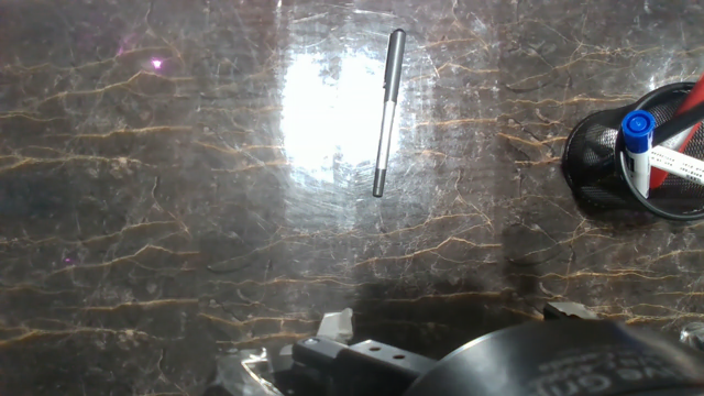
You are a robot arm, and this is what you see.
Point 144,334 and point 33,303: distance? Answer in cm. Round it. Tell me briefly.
The real-world distance between point 144,334 and point 33,303 is approximately 10 centimetres.
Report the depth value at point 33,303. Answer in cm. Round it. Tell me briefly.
Seen from the camera, point 33,303 lies at a depth of 43 centimetres.
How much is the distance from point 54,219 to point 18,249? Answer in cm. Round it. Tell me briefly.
A string stretched from point 54,219 to point 18,249 would measure 4 centimetres.
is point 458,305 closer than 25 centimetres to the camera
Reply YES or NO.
NO
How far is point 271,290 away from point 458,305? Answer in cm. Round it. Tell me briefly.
Straight-line distance, point 271,290 to point 458,305: 16 centimetres.
